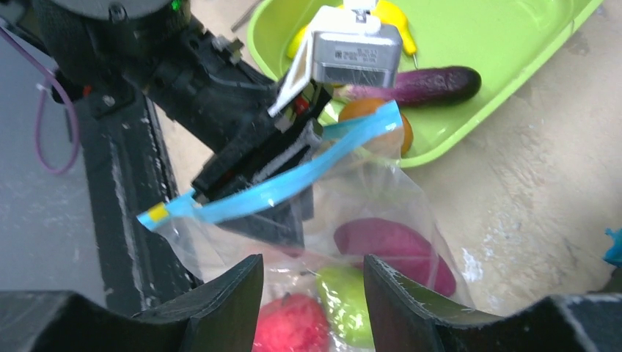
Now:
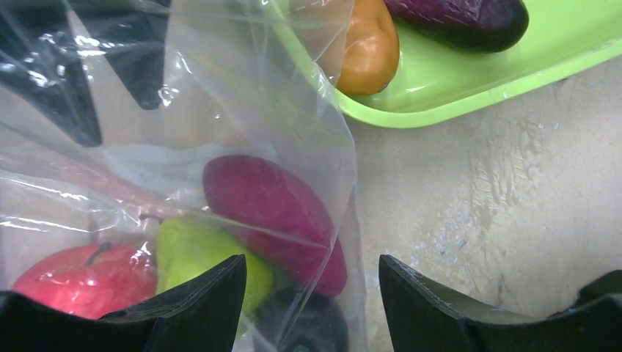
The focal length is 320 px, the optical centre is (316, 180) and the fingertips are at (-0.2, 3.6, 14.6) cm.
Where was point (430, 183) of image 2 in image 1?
[472, 193]
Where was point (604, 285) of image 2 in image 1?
out of view
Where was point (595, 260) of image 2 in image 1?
out of view
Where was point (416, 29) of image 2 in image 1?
[416, 108]
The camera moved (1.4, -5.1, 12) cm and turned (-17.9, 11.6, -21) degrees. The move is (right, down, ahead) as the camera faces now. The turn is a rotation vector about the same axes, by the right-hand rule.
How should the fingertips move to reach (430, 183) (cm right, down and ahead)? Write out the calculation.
In image 1: (472, 193)
Lens distortion: small
Corrected for the turn = (472, 193) rotated by (17.9, -11.6, 21) degrees = (404, 137)
Shift in y = 137 − 183 = -46 px
Pixels from centre = 137 − 180 = -43 px
Depth = (focal length × move down − pixels from centre × move ahead) / shift = (320 × (-5.1) − (-43) × 12) / (-46) = (-1632 − (-516)) / (-46) = -1116 / (-46) = 24.3 cm
Right of the camera = (x − centre x) × depth / focal length = (430 − 316) × 24.3 / 320 = 8.7 cm
Down from the camera = (y − centre y) × depth / focal length = (183 − 180) × 24.3 / 320 = 0.2 cm
Offset = (right, down, depth) − fingertips = (8.7, 0.2, 24.3) − (-0.2, 3.6, 14.6) = (8.9, -3.4, 9.7) cm
Would the fingertips close on that exact spot? no
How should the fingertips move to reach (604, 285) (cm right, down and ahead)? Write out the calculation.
In image 1: out of view, so can't triangulate
Estimated depth ≈ 24.4 cm
Right of the camera ≈ 22.3 cm
Down from the camera ≈ 8.2 cm
Offset = (right, down, depth) − fingertips = (22.3, 8.2, 24.4) − (-0.2, 3.6, 14.6) = (22.5, 4.6, 9.8) cm
Would the fingertips close on that exact spot? no
